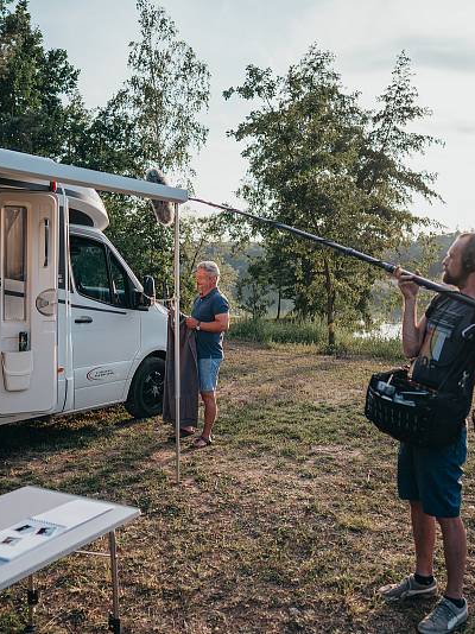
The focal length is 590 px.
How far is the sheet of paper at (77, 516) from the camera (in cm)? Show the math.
Opposite edges: (31, 518), (113, 506)
Physical span: about 34.8 cm
Apparent span = sqrt((113 - 31)^2 + (518 - 506)^2) = 83 px
Distance = focal length * physical span / apparent span = 590 * 34.8 / 83 = 247.4 cm
